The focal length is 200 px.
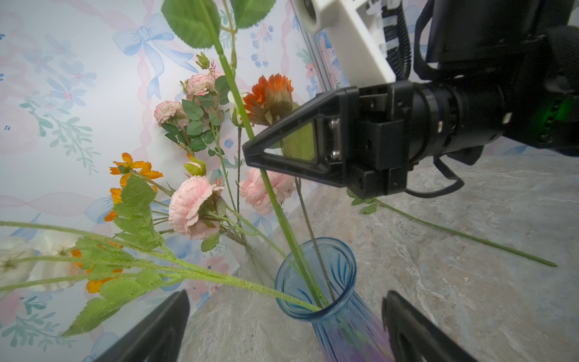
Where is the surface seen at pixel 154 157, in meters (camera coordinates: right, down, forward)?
(-0.357, -0.071, 0.555)

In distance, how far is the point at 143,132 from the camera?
0.54m

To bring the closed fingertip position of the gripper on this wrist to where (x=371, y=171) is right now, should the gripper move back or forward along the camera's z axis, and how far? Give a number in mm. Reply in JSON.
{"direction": "forward", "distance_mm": 39}

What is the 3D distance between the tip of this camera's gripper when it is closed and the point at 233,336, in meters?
0.49

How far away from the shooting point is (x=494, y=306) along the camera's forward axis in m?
0.31

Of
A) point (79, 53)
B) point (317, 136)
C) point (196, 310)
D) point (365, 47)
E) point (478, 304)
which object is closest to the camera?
point (365, 47)

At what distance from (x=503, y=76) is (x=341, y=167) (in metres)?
0.14

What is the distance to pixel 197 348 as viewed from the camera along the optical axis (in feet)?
1.65

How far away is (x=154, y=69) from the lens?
0.54 m

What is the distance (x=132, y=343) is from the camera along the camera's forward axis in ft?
0.20

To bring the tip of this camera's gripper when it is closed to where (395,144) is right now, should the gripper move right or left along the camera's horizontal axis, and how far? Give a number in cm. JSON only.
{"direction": "right", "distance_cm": 6.9}

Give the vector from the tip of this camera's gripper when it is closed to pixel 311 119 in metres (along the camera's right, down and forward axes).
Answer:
(0.020, -0.095, 0.050)

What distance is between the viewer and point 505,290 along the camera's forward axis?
1.036 feet

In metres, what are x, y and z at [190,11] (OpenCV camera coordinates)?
(-0.061, -0.106, 0.132)

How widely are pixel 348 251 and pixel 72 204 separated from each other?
0.61 meters

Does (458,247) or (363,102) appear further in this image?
(458,247)

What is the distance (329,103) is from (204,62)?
0.49m

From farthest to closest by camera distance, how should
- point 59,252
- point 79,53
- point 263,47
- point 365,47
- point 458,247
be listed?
point 263,47 > point 79,53 > point 458,247 > point 59,252 > point 365,47

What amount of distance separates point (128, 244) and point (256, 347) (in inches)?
15.00

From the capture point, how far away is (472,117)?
15.3 centimetres

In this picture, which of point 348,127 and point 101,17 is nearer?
point 348,127

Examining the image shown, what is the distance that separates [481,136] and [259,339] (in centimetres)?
49.7

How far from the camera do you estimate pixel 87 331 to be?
159 mm

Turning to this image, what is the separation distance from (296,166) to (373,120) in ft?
0.20

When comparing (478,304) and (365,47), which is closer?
(365,47)

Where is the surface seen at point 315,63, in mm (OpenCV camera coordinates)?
(126, -461, 818)

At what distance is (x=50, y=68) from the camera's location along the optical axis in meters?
0.44
